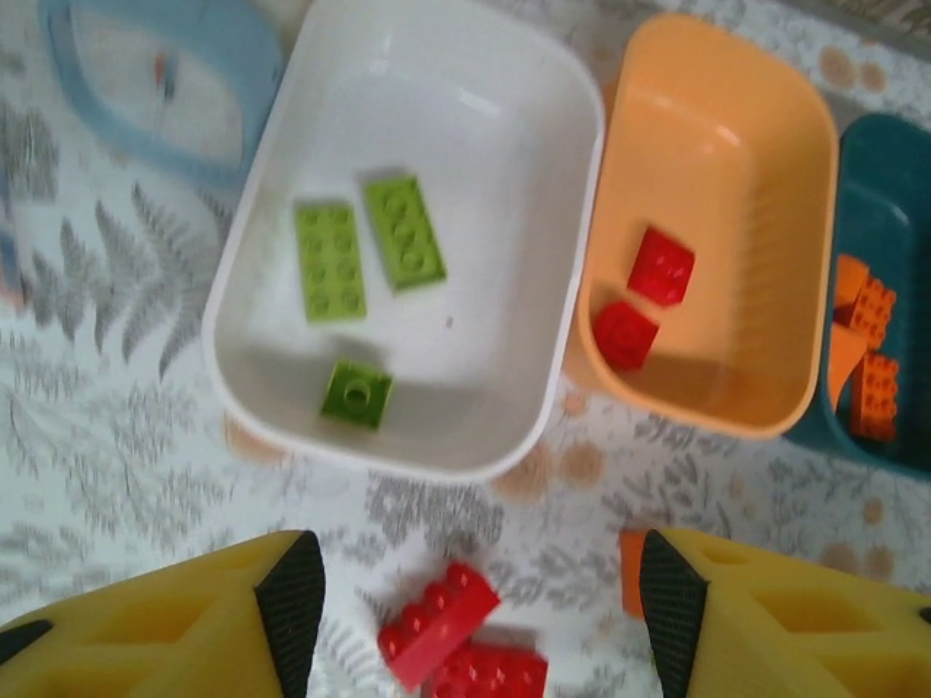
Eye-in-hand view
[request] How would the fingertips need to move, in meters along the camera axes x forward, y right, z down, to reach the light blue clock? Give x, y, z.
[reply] (0.151, -0.132, -0.153)
